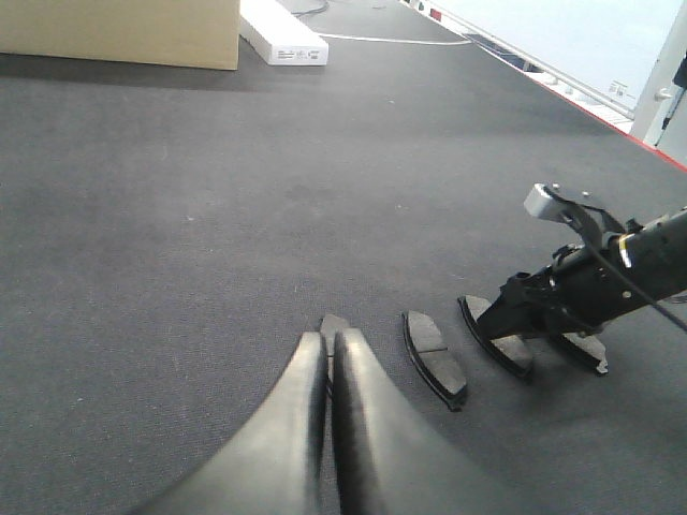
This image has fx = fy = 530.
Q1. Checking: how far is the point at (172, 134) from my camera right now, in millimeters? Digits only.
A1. 803

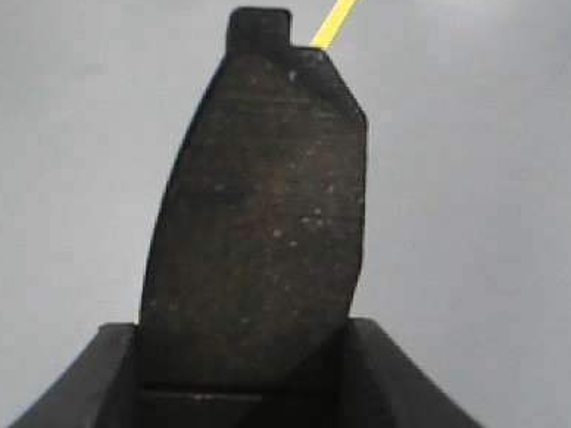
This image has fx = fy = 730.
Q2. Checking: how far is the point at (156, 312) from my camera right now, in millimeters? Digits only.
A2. 120

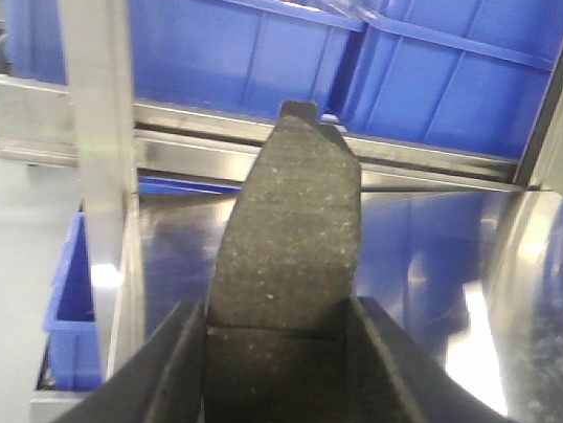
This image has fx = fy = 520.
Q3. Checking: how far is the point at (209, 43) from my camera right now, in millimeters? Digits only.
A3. 708

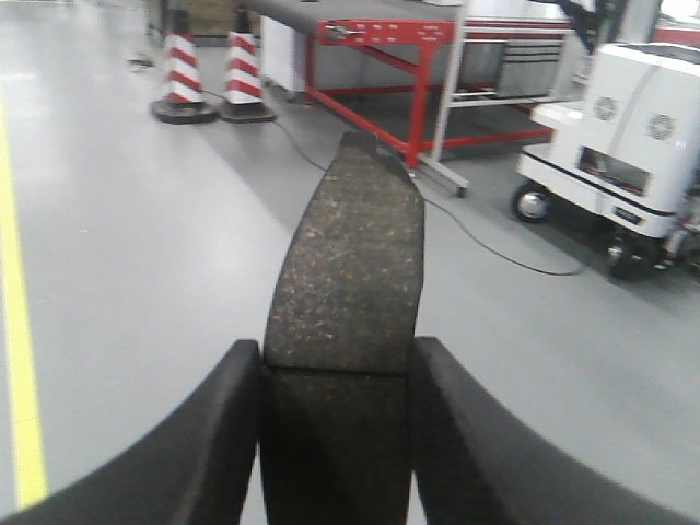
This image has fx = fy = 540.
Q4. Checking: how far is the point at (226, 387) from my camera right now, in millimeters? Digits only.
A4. 97

